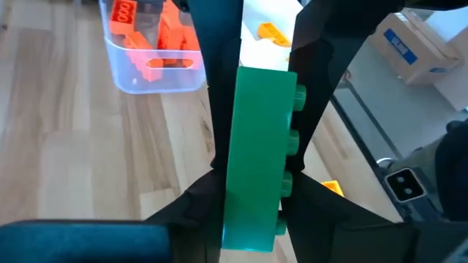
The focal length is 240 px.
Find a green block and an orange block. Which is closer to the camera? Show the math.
Green block: pixel (264, 141), depth ~ 8.3 cm
Orange block: pixel (126, 12), depth ~ 35.7 cm
Compare the depths: 8.3 < 35.7
Closer to the camera: green block
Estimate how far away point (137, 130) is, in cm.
28.9
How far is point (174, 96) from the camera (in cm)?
33.8
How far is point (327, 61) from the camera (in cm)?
10.7
